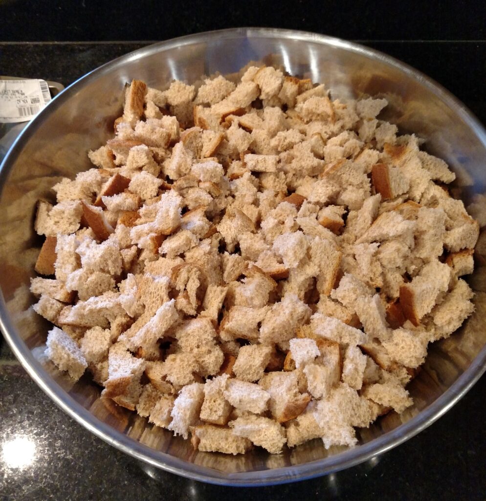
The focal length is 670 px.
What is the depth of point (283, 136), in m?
0.518
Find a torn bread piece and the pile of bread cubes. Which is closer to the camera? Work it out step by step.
Torn bread piece: at (218, 440), depth ≈ 41.0 cm
Pile of bread cubes: at (253, 261), depth ≈ 47.4 cm
Comparison: 41.0 < 47.4
Answer: torn bread piece
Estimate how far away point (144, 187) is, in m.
0.495
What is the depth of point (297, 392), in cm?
41.1
